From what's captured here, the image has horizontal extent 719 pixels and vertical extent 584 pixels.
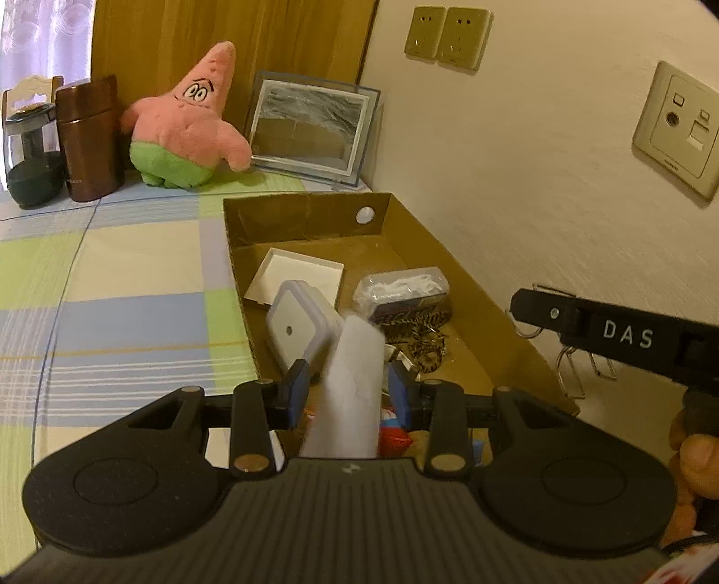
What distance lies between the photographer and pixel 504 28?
26.3 centimetres

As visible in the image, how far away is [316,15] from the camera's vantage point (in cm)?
44.7

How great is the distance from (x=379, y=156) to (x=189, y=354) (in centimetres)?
44.1

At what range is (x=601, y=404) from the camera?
230mm

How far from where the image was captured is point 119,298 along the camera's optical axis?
28.5cm

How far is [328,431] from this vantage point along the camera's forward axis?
123 mm

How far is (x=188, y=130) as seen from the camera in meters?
0.40

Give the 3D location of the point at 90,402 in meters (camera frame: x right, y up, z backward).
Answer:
(-0.209, -0.095, -0.198)

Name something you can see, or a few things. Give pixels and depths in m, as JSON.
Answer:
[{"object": "open brown cardboard box", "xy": [472, 288], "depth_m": 0.309}]

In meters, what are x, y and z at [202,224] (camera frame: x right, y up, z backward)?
(-0.193, 0.079, -0.405)

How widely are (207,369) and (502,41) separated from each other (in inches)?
17.67

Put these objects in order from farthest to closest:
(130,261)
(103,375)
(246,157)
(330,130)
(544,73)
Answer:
(330,130) → (246,157) → (130,261) → (544,73) → (103,375)

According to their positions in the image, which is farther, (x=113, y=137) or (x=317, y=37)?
(x=317, y=37)

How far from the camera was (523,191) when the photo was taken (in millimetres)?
301

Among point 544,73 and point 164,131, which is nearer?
point 544,73

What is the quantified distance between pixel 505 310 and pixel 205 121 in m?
0.47

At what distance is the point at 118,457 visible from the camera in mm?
51

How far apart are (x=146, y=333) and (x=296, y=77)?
0.47 meters
